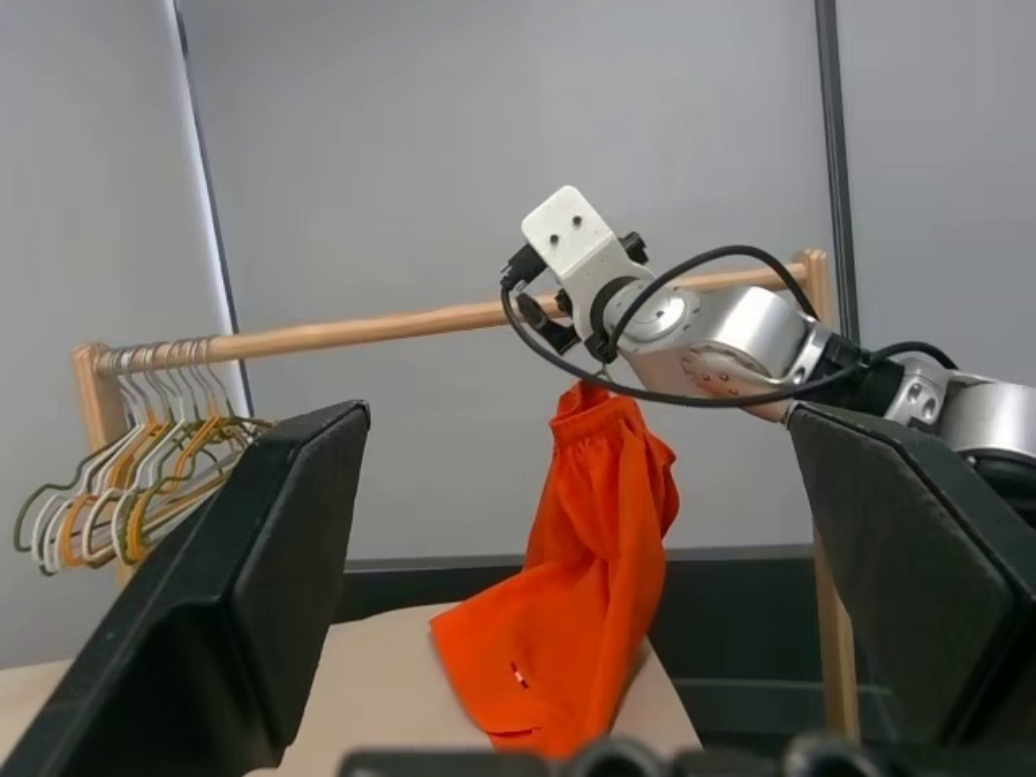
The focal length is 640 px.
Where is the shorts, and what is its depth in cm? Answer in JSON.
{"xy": [591, 567], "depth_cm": 56.6}
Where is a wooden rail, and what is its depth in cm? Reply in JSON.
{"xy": [373, 329], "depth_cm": 66.6}
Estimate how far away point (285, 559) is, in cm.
7.0
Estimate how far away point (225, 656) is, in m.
0.064
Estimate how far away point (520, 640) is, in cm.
53.0
